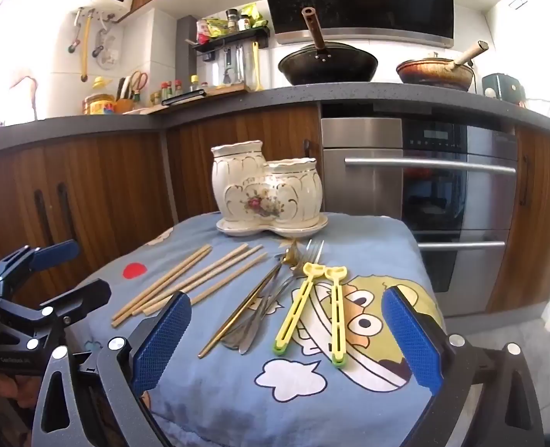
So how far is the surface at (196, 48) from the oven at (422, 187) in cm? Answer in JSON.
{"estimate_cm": 121.9}
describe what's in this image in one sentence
A gripper with blue pads reaches toward a cloth-covered surface holding chopsticks, metal cutlery, yellow-green utensils and a floral ceramic holder, with a kitchen counter, pans and ovens behind.
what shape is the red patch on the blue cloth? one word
round
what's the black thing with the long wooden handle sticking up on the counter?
a wok
